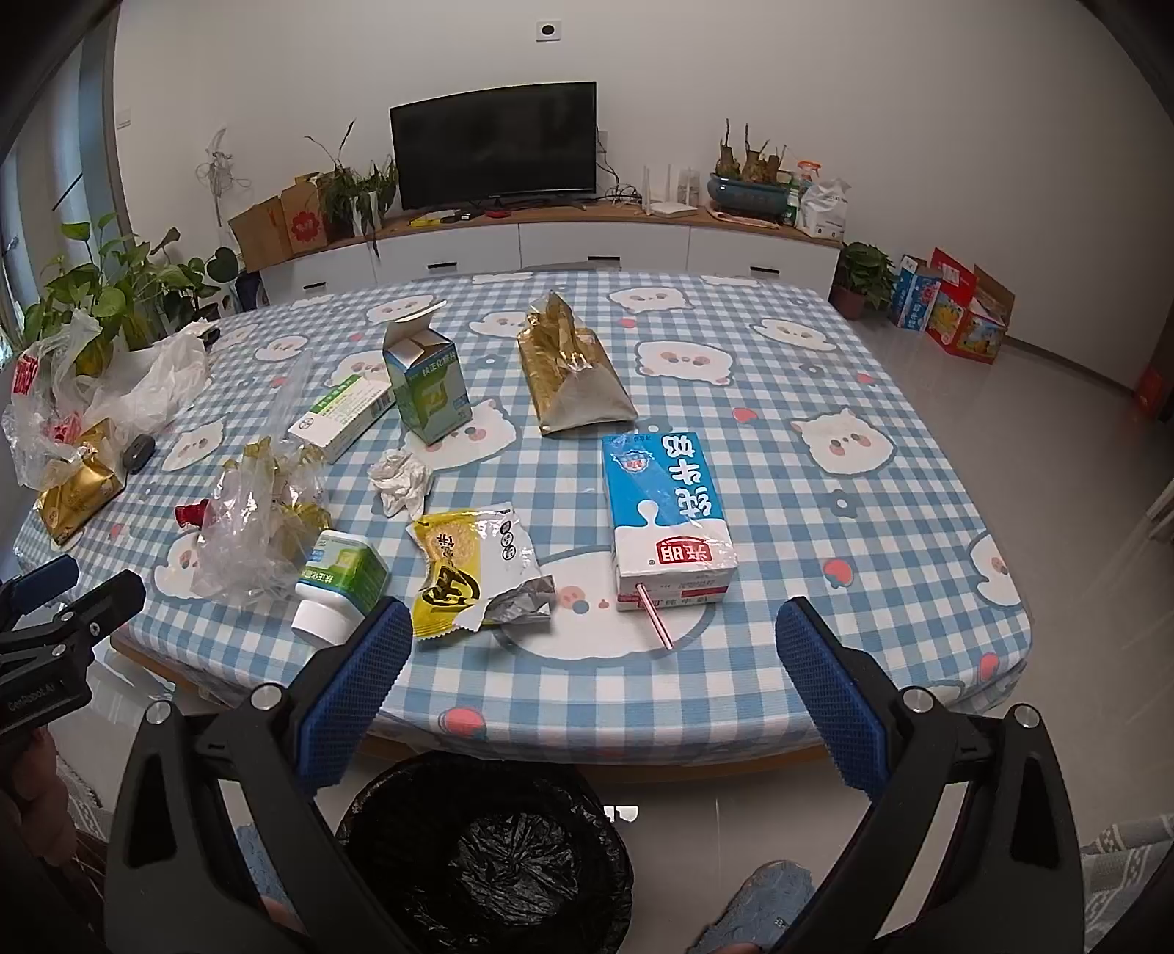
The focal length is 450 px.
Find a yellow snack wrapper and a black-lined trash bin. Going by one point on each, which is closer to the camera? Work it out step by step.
Yellow snack wrapper: at (470, 569), depth ≈ 26.7 cm
Black-lined trash bin: at (485, 856), depth ≈ 44.9 cm
Comparison: 26.7 < 44.9
Closer to the camera: yellow snack wrapper
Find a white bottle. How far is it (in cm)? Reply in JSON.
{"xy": [338, 584], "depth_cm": 21.4}
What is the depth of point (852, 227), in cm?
145.1
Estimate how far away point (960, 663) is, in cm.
21.1
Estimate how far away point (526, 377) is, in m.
0.416
